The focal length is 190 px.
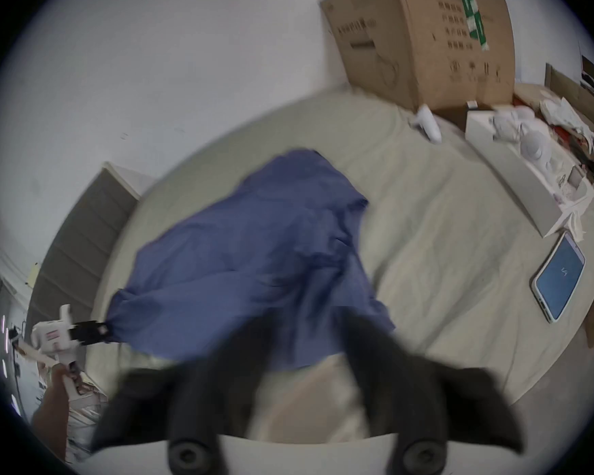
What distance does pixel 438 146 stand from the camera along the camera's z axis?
29.7 cm

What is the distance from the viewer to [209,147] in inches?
33.85

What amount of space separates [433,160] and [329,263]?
281 mm

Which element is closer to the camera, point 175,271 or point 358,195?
point 358,195

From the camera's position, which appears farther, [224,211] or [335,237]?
[224,211]

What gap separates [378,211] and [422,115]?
293 mm

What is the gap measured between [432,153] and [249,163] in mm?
463

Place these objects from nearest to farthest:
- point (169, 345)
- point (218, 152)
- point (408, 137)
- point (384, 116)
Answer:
point (169, 345)
point (408, 137)
point (384, 116)
point (218, 152)

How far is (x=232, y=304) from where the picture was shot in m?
0.266

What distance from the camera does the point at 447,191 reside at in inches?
9.40

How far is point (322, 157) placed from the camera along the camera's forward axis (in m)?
0.390

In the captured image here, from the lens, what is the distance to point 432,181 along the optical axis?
26.0 centimetres

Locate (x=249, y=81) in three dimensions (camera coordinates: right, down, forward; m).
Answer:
(-0.239, -0.756, 0.722)

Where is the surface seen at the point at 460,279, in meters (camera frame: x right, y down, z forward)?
(0.193, 0.053, 0.172)

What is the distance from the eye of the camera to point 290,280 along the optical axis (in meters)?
0.239

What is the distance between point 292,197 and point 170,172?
3.283 ft

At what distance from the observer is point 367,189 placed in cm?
30.1

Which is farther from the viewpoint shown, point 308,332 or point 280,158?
point 280,158

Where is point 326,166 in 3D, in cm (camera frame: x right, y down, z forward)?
(5.7, -14.1, 36.5)

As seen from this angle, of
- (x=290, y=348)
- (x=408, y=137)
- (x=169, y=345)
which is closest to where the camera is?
(x=290, y=348)

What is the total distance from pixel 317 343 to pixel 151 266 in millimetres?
479

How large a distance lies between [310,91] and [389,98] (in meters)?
0.481

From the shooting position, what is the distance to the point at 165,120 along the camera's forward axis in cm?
76.6
